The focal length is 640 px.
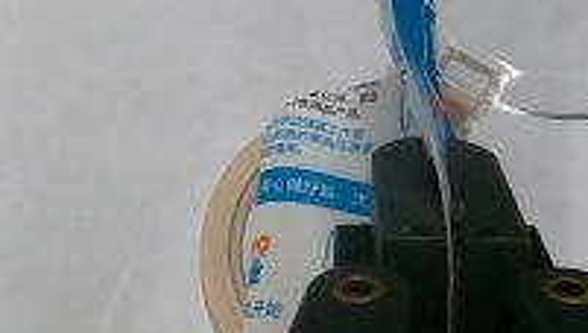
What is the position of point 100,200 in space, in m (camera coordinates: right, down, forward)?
(-0.070, 0.013, 0.249)

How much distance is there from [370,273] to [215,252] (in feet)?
0.247

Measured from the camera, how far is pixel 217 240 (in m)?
0.152

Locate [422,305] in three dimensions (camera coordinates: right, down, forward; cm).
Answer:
(1.8, 1.9, 8.5)

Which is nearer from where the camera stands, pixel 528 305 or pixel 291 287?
pixel 528 305

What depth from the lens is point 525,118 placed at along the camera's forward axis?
28.3 centimetres

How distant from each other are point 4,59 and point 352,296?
229mm

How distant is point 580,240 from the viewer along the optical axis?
26.3cm

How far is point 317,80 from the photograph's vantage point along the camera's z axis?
0.277 metres

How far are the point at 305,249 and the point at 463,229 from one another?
41 millimetres

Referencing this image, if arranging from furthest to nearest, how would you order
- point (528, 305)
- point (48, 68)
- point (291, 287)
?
point (48, 68) > point (291, 287) > point (528, 305)

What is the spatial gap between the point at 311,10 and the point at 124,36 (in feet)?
0.261

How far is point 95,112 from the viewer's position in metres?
0.262

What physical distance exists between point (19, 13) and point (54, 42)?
1.9 cm

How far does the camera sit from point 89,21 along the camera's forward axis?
0.905ft

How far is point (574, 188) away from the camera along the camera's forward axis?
0.272m

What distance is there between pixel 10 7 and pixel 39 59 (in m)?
0.026

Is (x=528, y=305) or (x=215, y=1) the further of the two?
(x=215, y=1)

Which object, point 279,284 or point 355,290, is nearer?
point 355,290

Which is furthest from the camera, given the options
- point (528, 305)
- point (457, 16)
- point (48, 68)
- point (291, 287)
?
point (457, 16)

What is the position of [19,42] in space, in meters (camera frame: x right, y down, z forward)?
(-0.106, -0.048, 0.269)

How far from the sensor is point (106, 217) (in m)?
0.247

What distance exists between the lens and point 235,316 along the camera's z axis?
0.145 m
